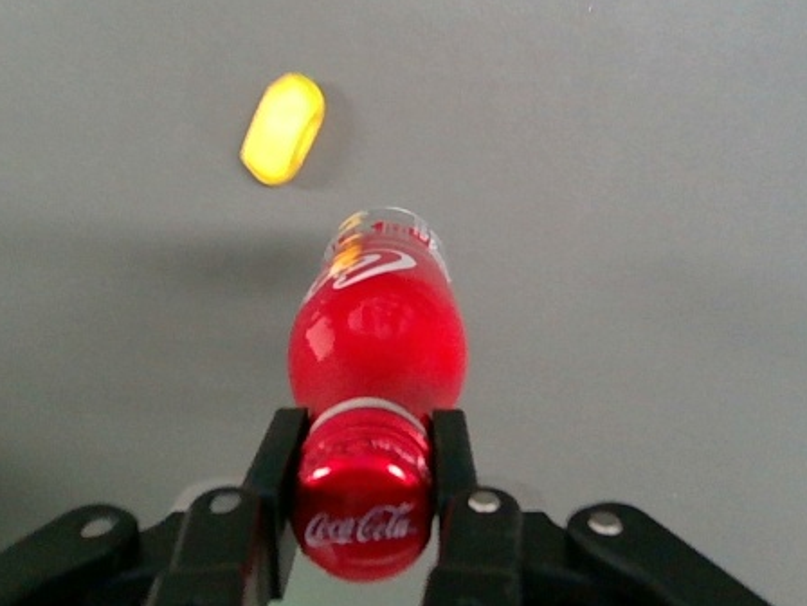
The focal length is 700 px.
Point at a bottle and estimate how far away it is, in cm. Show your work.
Position in the image: (379, 352)
Opposite edges: (294, 394), (458, 394)
Span in the image = 458 - 294 = 164 px
True span ≈ 4.0 cm
Depth = focal length · true span / span in the image = 700 · 4.0 / 164 = 17.1 cm
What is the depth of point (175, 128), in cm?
53.0
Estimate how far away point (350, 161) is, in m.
0.54
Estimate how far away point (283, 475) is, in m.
0.12
